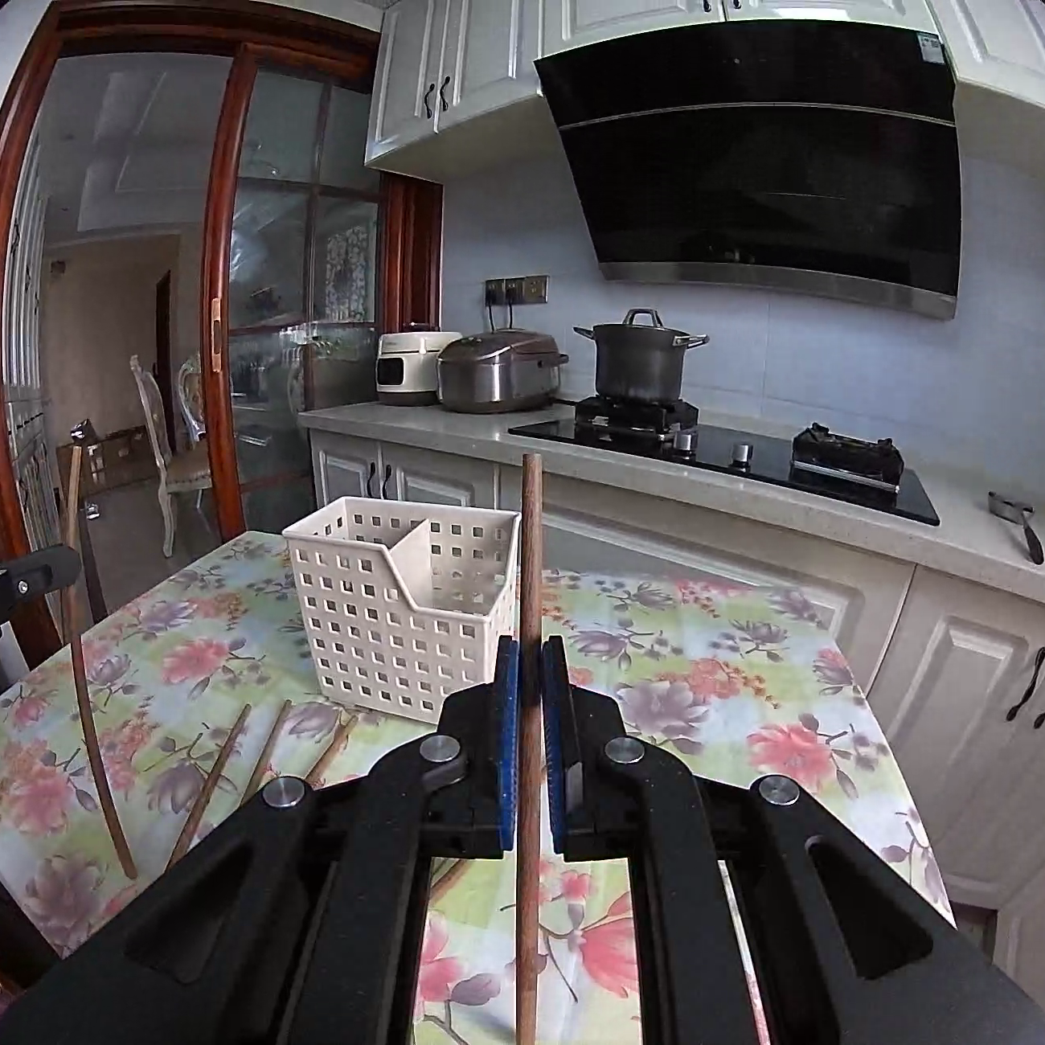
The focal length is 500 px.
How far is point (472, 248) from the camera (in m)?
1.538
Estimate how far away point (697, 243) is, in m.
0.973
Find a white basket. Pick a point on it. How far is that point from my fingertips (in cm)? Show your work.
Where the fingertips would meet: at (529, 669), depth: about 12.9 cm
White basket: at (394, 563), depth: about 29.7 cm
Ahead = object depth - fingertip depth = 29.7 - 12.9 = 16.8 cm
Right of the fingertips: about -8.1 cm
Down from the fingertips: about -1.7 cm
Total distance = sqrt(ahead^2 + right^2 + down^2) = sqrt(16.8^2 + (-8.1)^2 + (-1.7)^2) = 18.7 cm
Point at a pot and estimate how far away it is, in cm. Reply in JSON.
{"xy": [640, 361], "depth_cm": 94.0}
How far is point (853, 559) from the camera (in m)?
0.581
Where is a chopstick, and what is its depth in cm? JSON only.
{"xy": [224, 752], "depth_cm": 29.4}
